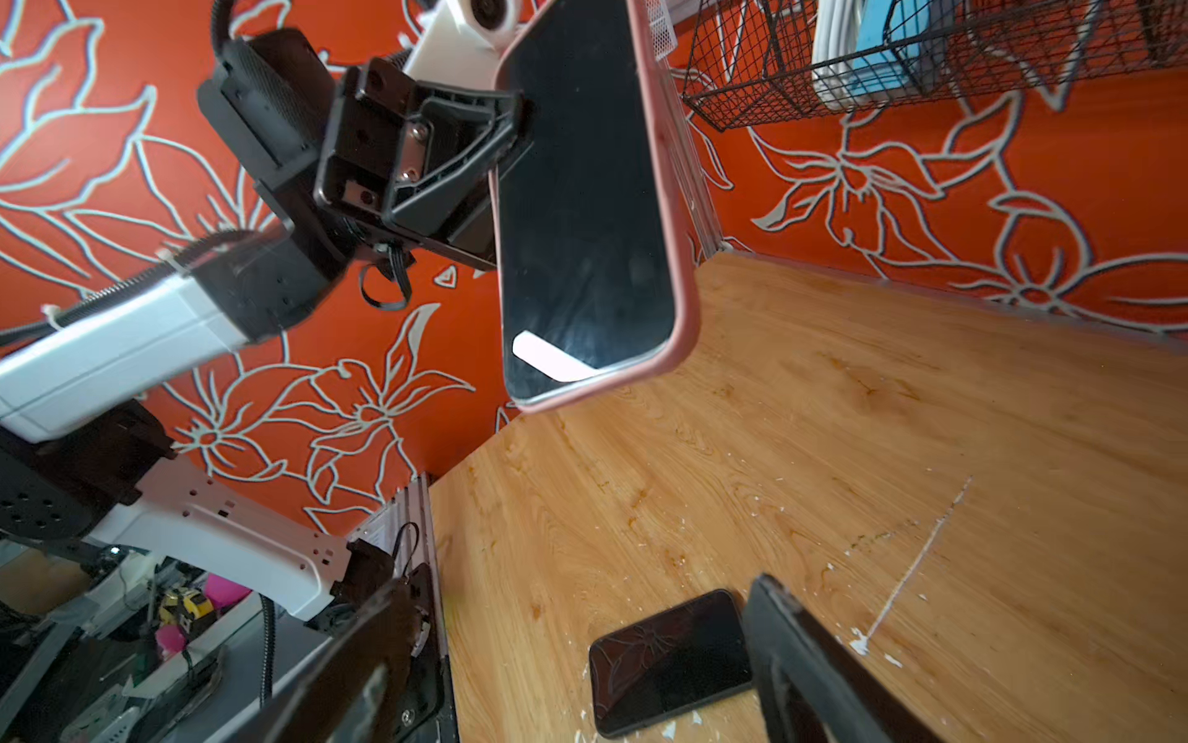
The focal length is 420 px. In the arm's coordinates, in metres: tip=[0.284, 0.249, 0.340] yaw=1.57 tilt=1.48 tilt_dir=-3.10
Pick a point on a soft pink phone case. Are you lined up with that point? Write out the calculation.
Soft pink phone case: pixel (682, 257)
Where the gripper would land, going straight down: below the picture
Gap right in the picture ≈ 0.050 m
Gap up in the picture ≈ 0.049 m
Picture right, in the arm's axes = (cos(yaw), sin(yaw)) = (cos(1.57), sin(1.57)) = (0.001, 1.000)
Picture up, in the arm's axes = (-sin(yaw), cos(yaw)) = (-1.000, 0.001)
Move = gap right · picture right + gap up · picture up = 0.050 · (0.001, 1.000) + 0.049 · (-1.000, 0.001) = (-0.049, 0.050) m
Target = tip + move = (0.284, 0.249) + (-0.049, 0.050) = (0.235, 0.299) m
Length of the move = √((-0.049)² + 0.050²) = 0.070 m
Lined up (within 0.02 m)? 0.070 ≥ 0.02, so no
